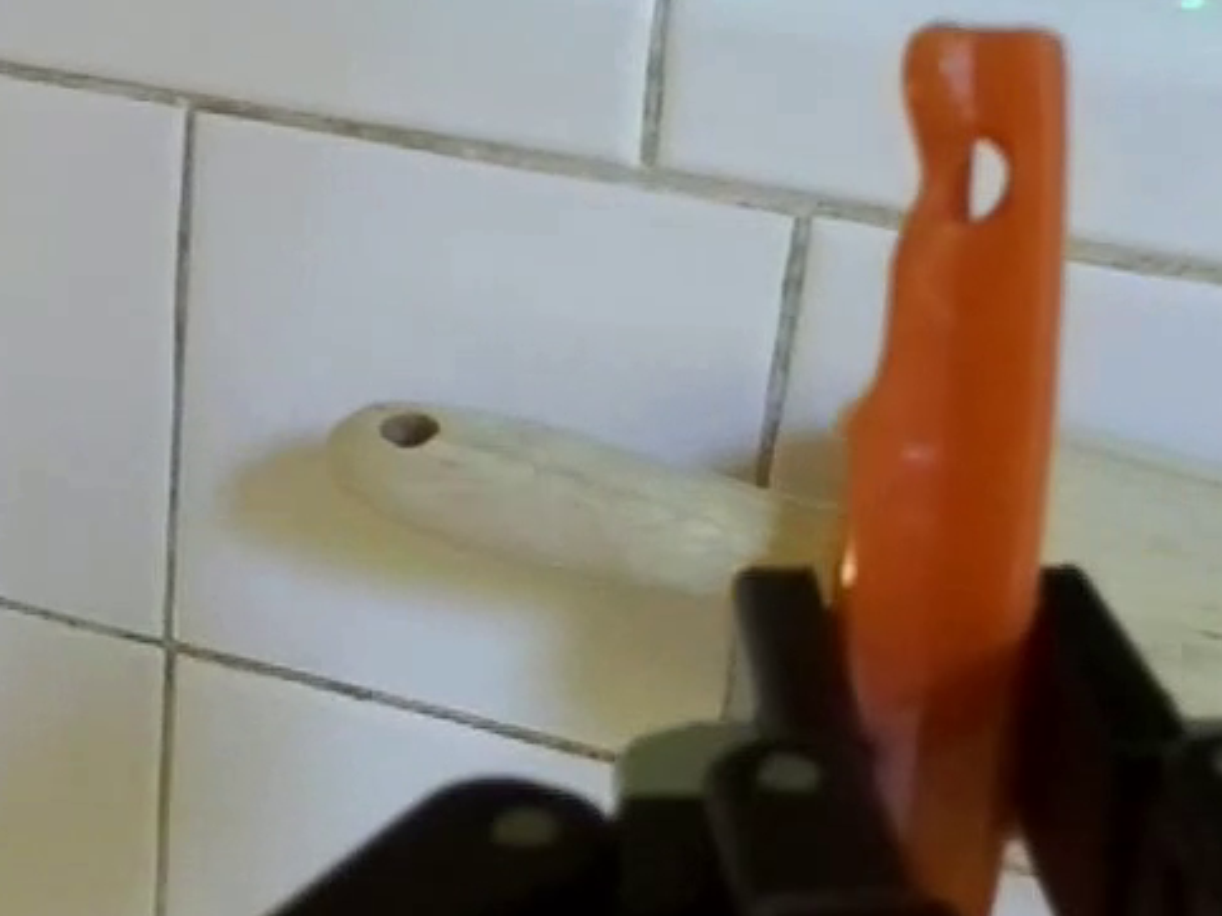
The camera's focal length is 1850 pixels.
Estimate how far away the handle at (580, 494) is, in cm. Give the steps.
True size ≈ 2.0 cm
Edge pixels: (561, 568), (594, 443)
Size in the image = √((594 − 561)² + (568 − 443)²) = 129 px
Depth = focal length × true size ÷ size in the image = 1850 × 2.0 ÷ 129 = 28.7 cm
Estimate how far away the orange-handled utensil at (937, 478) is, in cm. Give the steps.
True size ≈ 1.7 cm
Edge pixels: (845, 473), (1045, 485)
Size in the image = √((1045 − 845)² + (485 − 473)²) = 200 px
Depth = focal length × true size ÷ size in the image = 1850 × 1.7 ÷ 200 = 15.7 cm
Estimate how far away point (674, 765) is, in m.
0.137
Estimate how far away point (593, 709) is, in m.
0.334
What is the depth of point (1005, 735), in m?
0.159
